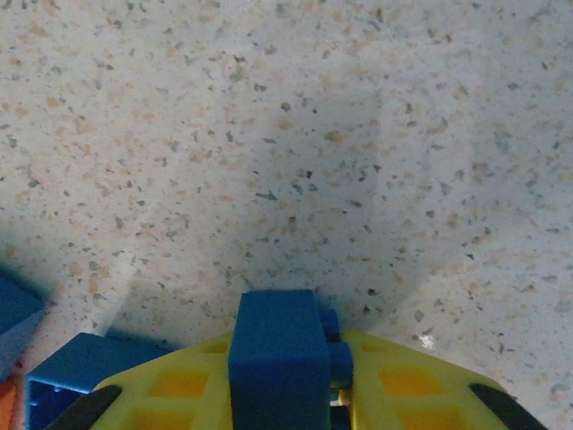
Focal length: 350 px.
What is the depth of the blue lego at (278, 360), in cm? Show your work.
Real span ≈ 2.5 cm
Edge pixels: (228, 360), (351, 360)
Span in pixels = 351 - 228 = 123 px
Depth = focal length · real span / span in pixels = 350 · 2.5 / 123 = 7.1 cm
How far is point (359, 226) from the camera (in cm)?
9.1
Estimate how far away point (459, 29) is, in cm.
7.9
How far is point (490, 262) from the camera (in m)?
0.090
